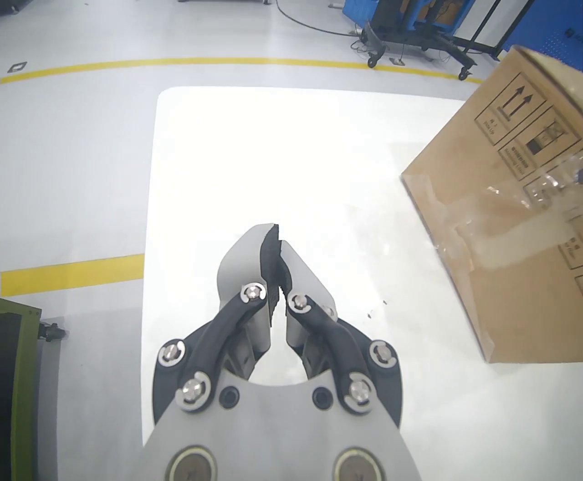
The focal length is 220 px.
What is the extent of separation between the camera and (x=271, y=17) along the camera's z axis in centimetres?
196.0

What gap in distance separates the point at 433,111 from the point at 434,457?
0.49 m

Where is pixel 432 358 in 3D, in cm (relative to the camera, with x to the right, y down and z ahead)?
(14.7, 10.9, 20.0)

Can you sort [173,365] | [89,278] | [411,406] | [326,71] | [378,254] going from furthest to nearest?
[326,71]
[89,278]
[378,254]
[411,406]
[173,365]

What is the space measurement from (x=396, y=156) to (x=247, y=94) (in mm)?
238

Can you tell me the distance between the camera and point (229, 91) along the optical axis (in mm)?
317

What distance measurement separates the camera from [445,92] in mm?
1711

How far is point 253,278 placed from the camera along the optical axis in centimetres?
10.2

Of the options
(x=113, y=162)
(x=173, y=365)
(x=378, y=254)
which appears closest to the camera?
(x=173, y=365)

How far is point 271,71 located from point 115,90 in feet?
3.37

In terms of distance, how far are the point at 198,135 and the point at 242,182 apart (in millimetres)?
91

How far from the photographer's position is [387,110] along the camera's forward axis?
354mm

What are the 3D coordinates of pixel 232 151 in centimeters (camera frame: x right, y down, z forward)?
(-5.8, -11.6, 27.0)

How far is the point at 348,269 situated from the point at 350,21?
3.17 meters

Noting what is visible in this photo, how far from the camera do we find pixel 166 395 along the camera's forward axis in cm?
6.1

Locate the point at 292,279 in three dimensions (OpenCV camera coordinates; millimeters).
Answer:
(6, 17, 102)

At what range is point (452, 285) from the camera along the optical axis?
0.769 ft

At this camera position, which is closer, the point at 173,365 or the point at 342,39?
the point at 173,365

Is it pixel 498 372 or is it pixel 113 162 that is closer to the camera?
pixel 498 372

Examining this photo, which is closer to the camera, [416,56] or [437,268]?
[437,268]

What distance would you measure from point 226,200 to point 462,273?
0.864ft

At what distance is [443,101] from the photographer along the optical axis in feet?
1.30

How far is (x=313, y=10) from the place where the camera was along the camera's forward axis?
2.18 m
